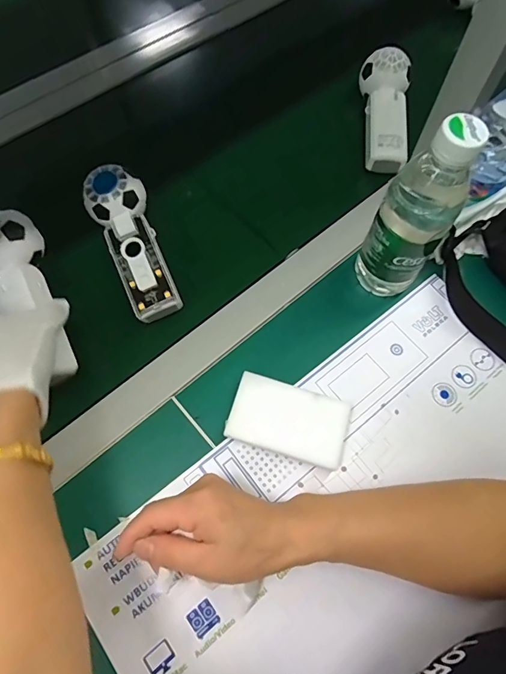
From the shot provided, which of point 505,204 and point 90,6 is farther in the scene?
point 90,6

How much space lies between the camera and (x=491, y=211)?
0.447 metres

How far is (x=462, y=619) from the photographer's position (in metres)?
0.318

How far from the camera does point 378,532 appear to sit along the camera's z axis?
0.985 feet

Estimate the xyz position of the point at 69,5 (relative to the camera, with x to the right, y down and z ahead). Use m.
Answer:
(-0.393, -0.710, 0.893)

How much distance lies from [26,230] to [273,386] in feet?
0.879

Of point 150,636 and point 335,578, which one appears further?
point 335,578

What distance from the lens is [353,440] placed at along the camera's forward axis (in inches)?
14.85

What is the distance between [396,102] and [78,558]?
0.590 metres

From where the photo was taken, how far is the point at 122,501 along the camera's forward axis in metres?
0.360

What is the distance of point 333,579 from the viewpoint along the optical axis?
0.350m

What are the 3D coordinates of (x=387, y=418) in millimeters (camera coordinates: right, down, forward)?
(125, 76, 388)

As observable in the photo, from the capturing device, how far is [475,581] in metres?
0.292

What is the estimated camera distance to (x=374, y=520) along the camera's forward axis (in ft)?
0.993

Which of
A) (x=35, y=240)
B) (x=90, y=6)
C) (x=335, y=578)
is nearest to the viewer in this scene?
(x=335, y=578)

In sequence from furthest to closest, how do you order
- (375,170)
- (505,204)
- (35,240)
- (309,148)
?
(309,148) > (375,170) > (505,204) > (35,240)

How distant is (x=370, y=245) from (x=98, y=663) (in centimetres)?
40.0

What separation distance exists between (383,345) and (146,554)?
27.9 cm

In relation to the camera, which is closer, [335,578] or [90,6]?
[335,578]

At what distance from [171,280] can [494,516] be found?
0.334 meters

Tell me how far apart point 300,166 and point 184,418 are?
1.606 ft

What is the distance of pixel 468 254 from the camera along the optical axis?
0.457 meters

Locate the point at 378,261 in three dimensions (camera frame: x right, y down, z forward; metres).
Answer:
(0.117, -0.070, 0.388)
